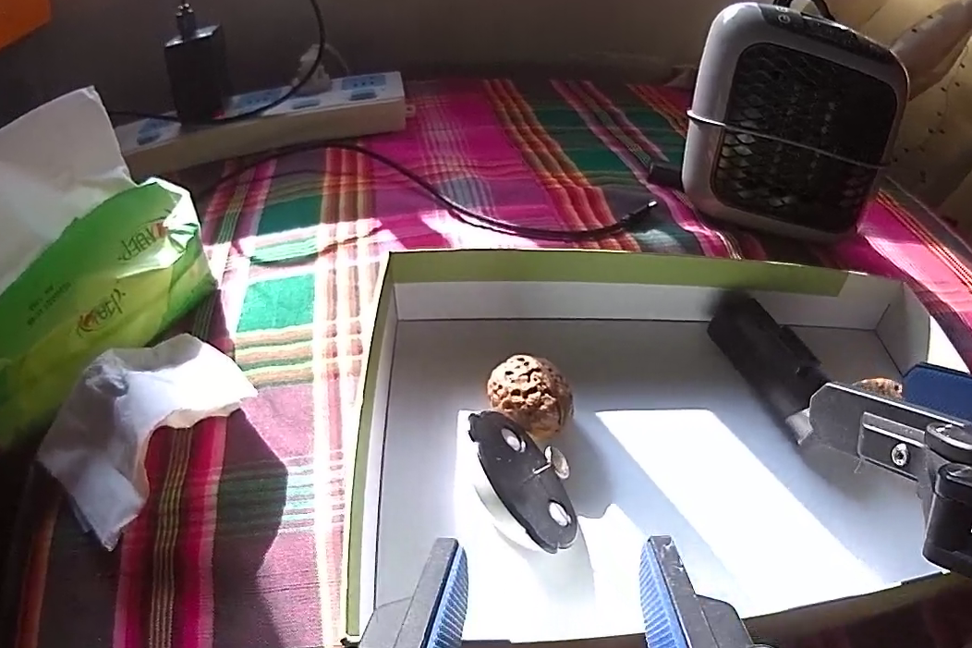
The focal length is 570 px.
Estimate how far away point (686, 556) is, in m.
0.173
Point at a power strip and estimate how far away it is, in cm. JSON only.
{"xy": [275, 113], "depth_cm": 32.0}
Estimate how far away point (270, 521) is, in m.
0.165
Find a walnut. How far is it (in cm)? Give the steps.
Pixel: (529, 392)
Edges: (495, 367), (569, 420)
Size in the image = √((569 - 495)² + (420 - 367)²) = 91 px
Real size ≈ 3.0 cm
Distance from the camera = focal length · real size / size in the image = 570 · 3.0 / 91 = 18.8 cm
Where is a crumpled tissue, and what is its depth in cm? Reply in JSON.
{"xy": [137, 418], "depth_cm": 15.6}
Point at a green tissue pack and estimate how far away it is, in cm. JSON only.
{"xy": [72, 279], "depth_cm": 17.2}
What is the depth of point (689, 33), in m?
0.500
